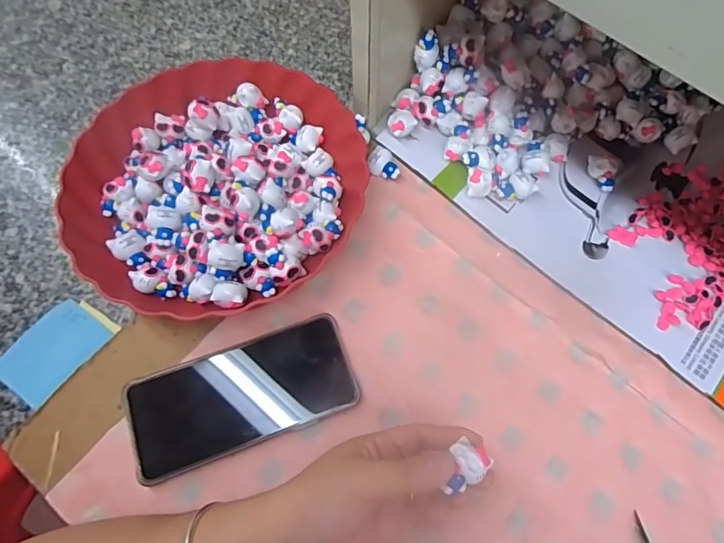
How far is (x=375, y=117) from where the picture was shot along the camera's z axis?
458 millimetres

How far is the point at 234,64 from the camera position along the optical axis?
0.46 metres

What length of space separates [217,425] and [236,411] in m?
0.02

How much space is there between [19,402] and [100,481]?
9.4cm

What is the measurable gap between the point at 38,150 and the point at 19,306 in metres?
0.15

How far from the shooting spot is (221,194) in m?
0.42

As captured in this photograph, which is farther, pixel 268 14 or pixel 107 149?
pixel 268 14

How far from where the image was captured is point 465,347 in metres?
0.40

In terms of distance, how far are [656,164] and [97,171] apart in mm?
511

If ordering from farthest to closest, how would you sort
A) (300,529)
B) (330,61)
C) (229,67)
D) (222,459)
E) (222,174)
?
(330,61), (229,67), (222,174), (222,459), (300,529)

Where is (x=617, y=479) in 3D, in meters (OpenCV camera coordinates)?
(0.196, 0.160, 0.357)

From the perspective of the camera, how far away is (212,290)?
391mm

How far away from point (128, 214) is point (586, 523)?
43.9 centimetres

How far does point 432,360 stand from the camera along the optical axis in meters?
0.40

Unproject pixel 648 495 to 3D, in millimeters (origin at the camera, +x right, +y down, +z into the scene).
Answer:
(219, 171, 353)

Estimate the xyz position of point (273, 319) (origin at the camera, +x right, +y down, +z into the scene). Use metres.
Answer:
(-0.072, 0.040, 0.408)

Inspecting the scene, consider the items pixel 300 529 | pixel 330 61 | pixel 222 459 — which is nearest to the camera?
pixel 300 529

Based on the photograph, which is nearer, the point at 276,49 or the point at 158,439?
the point at 158,439

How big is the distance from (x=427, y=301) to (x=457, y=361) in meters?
0.06

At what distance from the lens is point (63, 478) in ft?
1.21

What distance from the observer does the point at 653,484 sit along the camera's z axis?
355mm

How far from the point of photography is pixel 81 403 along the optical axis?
1.277 feet

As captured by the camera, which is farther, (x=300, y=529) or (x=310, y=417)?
(x=310, y=417)
